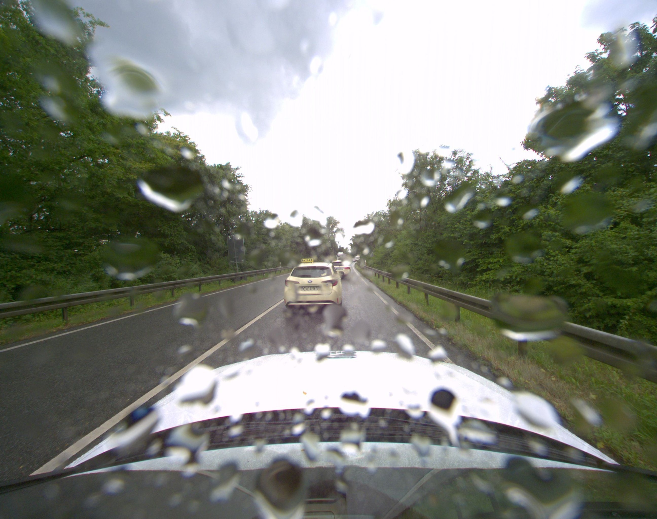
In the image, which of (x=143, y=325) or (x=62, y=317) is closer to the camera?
(x=143, y=325)

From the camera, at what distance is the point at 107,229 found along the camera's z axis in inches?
563

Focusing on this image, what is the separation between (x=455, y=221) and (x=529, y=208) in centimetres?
435

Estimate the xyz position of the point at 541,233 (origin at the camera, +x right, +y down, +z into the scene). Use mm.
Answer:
(5665, -653, 6682)

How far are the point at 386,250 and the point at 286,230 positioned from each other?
21.2m

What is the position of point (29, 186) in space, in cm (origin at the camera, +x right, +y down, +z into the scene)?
(-990, -230, 801)

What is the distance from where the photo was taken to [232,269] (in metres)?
22.0

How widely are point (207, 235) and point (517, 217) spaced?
58.5 ft

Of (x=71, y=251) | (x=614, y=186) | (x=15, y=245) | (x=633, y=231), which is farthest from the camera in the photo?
(x=71, y=251)

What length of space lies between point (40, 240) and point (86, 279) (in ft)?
13.7

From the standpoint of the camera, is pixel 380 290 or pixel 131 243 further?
pixel 131 243

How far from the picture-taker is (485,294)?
9.35 meters

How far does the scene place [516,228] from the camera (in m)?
9.10

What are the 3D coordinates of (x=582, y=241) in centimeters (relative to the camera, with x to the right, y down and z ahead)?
(605, -40, 596)

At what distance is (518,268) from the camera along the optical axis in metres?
8.71

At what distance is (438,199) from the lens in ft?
51.4

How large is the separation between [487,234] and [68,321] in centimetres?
1461

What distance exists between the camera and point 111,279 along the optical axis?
1000 centimetres

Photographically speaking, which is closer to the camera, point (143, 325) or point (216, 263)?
point (143, 325)

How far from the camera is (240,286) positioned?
1472 centimetres

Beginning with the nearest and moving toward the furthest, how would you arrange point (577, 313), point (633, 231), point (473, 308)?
point (473, 308) < point (633, 231) < point (577, 313)

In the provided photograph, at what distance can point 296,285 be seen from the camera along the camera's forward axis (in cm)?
687

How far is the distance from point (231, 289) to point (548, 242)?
13522 mm
